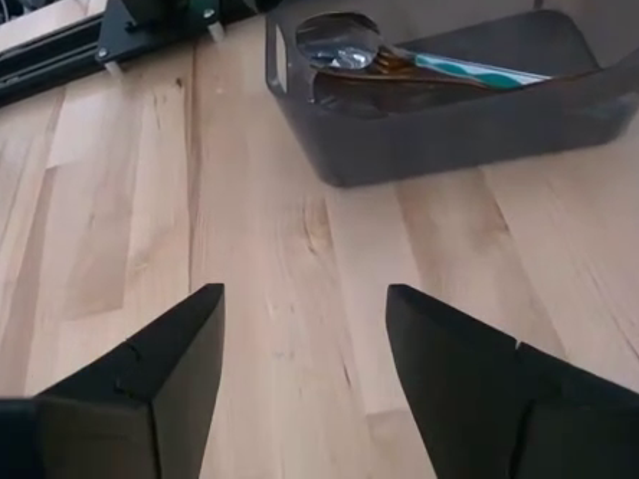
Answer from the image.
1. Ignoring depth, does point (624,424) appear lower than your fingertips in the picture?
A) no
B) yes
B)
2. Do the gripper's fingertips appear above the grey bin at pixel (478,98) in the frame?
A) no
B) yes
A)
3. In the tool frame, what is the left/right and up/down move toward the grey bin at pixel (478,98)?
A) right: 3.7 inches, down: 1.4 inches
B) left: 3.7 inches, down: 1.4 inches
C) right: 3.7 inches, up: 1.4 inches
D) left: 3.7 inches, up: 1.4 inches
C)
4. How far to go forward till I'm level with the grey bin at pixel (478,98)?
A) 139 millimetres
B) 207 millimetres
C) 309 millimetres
A)
